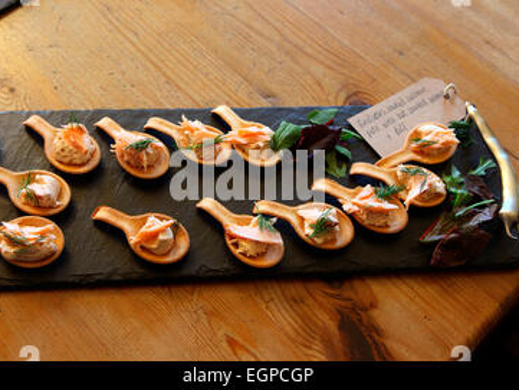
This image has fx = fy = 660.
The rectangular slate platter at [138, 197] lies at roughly 66.0 cm from the camera.
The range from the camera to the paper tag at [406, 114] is 72.9 cm.
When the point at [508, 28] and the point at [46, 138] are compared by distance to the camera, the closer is the point at [46, 138].
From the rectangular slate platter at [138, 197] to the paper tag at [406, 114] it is 30.8 cm.
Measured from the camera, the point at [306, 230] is 63.3 cm away.
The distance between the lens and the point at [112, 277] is 61.5 cm.
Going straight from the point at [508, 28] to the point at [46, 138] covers 57.9 cm.
